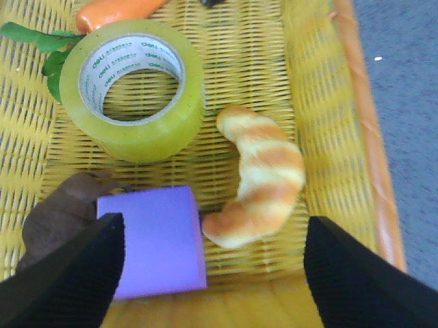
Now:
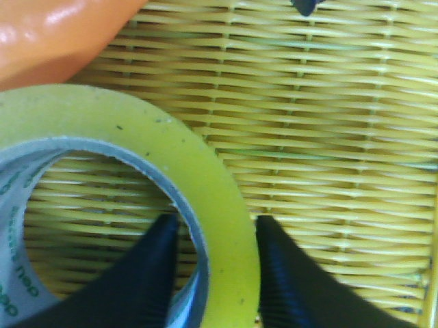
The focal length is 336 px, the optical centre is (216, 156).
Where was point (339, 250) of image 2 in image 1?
[251, 99]
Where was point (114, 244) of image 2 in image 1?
[145, 112]
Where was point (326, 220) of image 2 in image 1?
[243, 87]
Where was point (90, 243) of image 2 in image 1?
[134, 114]
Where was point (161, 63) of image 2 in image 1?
hidden
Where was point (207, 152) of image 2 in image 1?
[176, 33]
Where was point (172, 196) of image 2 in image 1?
[166, 47]
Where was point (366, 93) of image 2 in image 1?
[248, 37]
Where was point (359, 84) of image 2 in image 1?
[244, 34]
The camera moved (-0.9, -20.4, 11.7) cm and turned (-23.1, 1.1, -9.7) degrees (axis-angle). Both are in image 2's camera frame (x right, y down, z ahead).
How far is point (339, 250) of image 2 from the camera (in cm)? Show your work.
Match in image 1: (251, 99)
Lens distortion: small
With the camera's turn undone = (251, 99) rotated by (23.1, -1.1, 9.7) degrees = (273, -51)
Disparity in y = -51 - 250 = -301 px
Pixels from centre = -51 - 156 = -207 px
Depth = (focal length * move down - pixels from centre * move ahead) / disparity = (336 * (-20.4) - (-207) * 11.7) / (-301) = (-6854.4 - (-2421.9)) / (-301) = -4432.5 / (-301) = 14.7 cm
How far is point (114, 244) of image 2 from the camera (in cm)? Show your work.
Match in image 1: (145, 112)
Lens distortion: small
With the camera's turn undone = (145, 112) rotated by (23.1, -1.1, 9.7) degrees = (149, -57)
Disparity in y = -57 - 244 = -301 px
Pixels from centre = -57 - 156 = -213 px
Depth = (focal length * move down - pixels from centre * move ahead) / disparity = (336 * (-20.4) - (-213) * 11.7) / (-301) = (-6854.4 - (-2492.1)) / (-301) = -4362.3 / (-301) = 14.5 cm
